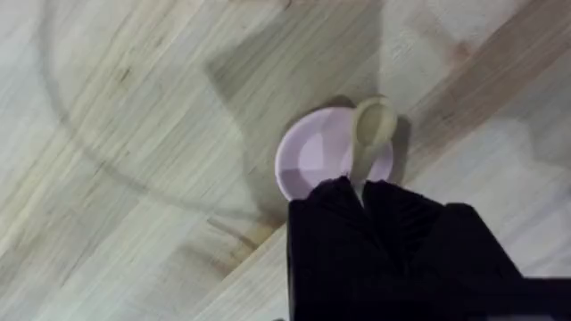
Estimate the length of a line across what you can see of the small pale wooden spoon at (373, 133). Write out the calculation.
Real span ≈ 4.2 cm
Edge pixels: (370, 168), (377, 96)
Span in pixels = √((377 − 370)² + (168 − 96)²) = 72 px
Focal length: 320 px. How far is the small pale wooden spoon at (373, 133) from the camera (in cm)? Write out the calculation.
Distance from the camera = focal length × real span / span in pixels = 320 × 4.2 / 72 = 18.7 cm
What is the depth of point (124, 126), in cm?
20.4
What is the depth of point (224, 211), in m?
0.236
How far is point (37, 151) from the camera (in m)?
0.206
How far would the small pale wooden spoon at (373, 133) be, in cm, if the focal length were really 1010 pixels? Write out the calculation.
Distance from the camera = focal length × real span / span in pixels = 1010 × 4.2 / 72 = 58.9 cm
